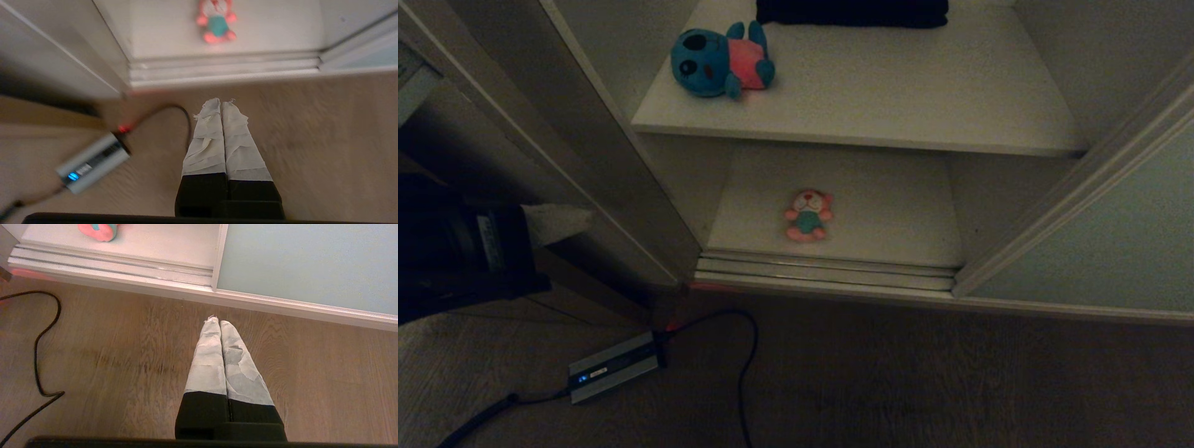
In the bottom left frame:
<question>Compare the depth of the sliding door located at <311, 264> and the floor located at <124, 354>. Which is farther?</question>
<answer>the floor</answer>
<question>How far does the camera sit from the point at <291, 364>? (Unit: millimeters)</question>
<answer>710 millimeters</answer>
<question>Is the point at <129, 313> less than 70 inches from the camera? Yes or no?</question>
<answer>yes</answer>
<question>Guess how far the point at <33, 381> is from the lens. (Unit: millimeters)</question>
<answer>657 millimeters</answer>
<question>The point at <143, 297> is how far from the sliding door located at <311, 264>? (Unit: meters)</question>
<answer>0.570 meters</answer>
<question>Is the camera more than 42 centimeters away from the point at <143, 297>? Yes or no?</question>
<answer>yes</answer>
